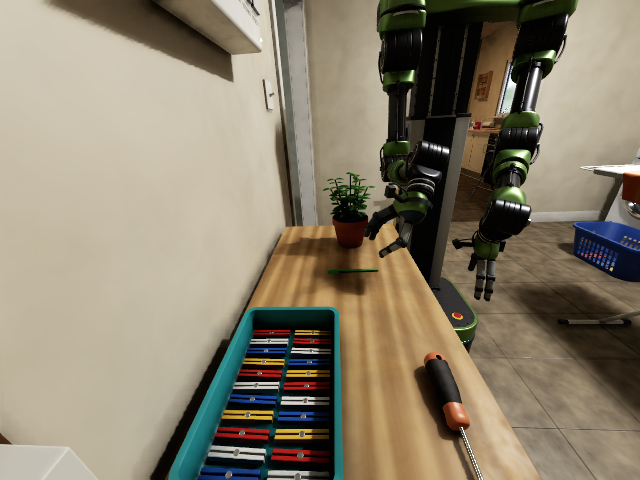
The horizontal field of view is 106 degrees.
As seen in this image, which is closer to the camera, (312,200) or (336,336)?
(336,336)

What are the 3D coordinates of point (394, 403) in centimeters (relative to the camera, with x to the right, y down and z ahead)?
(10.7, 23.5, 35.0)

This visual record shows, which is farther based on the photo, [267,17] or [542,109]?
[542,109]

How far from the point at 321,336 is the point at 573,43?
133.51 inches

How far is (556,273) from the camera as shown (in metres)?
1.91

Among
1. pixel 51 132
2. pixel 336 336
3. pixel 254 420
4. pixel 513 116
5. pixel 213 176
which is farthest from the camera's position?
pixel 513 116

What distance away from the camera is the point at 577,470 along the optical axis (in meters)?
0.86

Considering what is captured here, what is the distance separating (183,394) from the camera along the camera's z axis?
35.6cm

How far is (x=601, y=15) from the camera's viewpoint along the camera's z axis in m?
2.06

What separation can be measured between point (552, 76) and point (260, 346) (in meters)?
3.36

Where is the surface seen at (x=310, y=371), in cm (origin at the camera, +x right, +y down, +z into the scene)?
(-1.5, 20.9, 38.7)

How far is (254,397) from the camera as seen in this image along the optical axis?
1.161ft

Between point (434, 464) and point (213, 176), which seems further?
point (213, 176)

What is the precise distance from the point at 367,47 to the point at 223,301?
265.2cm

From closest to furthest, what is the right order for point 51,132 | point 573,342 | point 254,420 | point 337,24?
point 51,132, point 254,420, point 573,342, point 337,24

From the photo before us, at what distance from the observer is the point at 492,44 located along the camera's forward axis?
201.18 inches

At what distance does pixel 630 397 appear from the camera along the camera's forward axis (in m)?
1.06

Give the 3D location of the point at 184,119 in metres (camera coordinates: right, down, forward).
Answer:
(-0.209, -0.185, 0.375)

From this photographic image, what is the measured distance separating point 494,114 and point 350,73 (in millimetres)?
4483

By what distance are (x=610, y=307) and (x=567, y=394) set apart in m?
0.92

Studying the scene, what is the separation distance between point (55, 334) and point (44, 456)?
167 mm

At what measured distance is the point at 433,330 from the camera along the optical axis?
467 millimetres

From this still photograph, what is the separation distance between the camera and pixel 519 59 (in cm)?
78.6
